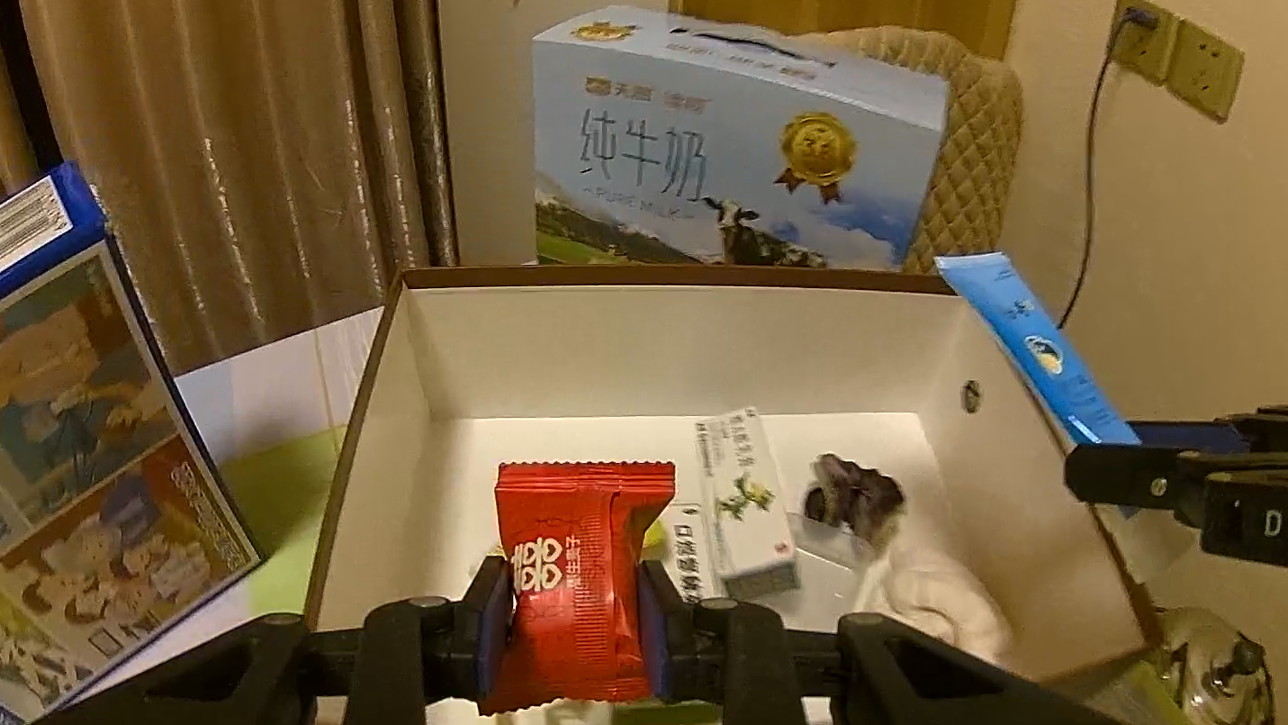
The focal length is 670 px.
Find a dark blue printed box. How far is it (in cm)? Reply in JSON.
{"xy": [27, 434], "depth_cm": 20.1}
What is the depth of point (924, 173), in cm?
33.9
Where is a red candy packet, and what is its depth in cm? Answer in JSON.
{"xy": [580, 578], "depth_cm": 14.4}
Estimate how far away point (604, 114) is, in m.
0.421
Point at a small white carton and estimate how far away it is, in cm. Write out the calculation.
Location: (743, 506)
Edges: (710, 510), (781, 498)
Span in the image = sqrt((781 - 710)^2 + (510 - 498)^2) = 72 px
Real span ≈ 3.6 cm
Distance = focal length * real span / span in the image = 670 * 3.6 / 72 = 33.5 cm
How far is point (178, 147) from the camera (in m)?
1.060
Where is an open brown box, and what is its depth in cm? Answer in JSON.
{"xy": [378, 380], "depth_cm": 31.2}
